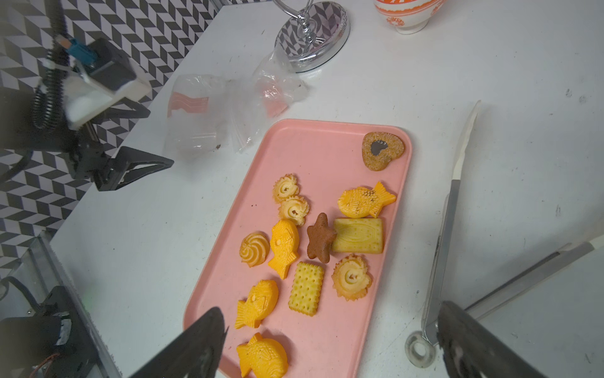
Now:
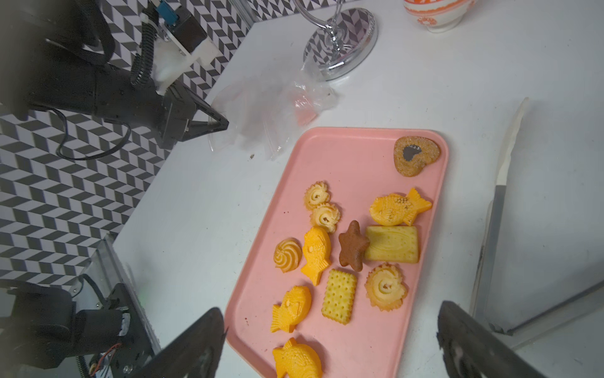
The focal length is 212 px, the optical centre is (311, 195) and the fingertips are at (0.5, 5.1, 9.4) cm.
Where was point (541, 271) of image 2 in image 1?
[487, 258]
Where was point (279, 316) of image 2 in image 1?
[244, 311]
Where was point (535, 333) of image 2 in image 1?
[483, 311]
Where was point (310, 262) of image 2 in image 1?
[278, 256]
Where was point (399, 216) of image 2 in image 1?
[365, 208]
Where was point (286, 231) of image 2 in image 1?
[253, 224]
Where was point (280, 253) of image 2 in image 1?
[246, 247]
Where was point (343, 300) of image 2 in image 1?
[310, 292]
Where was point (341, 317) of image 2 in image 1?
[308, 308]
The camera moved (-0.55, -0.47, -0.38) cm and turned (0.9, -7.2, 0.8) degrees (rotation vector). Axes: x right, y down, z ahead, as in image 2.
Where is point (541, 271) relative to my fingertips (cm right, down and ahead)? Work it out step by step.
Match in image 1: (487, 258)
Lens distortion: small
Without the rotation = (487, 258) rotated by (-0.9, 7.2, -0.8) degrees = (540, 267)
Shift in y = 267 − 271 = -4 px, too small to triangulate
Depth by eye ≈ 17.3 cm
Right of the camera ≈ 18.9 cm
Down from the camera ≈ 5.8 cm
From the fingertips = (right, down, depth) − fingertips = (18.9, 5.8, 17.3) − (0.5, 5.1, 9.4) = (18.4, 0.7, 7.9) cm
Between the fingers? no
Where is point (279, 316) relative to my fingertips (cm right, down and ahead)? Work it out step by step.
Match in image 1: (244, 311)
Lens distortion: small
Without the rotation = (244, 311) rotated by (-0.9, 7.2, -0.8) degrees = (273, 312)
Shift in x = 273 − 279 = -6 px, too small to triangulate
Depth by eye ≈ 24.6 cm
Right of the camera ≈ -3.8 cm
Down from the camera ≈ 13.1 cm
From the fingertips = (right, down, depth) − fingertips = (-3.8, 13.1, 24.6) − (0.5, 5.1, 9.4) = (-4.3, 8.0, 15.2) cm
Between the fingers? no
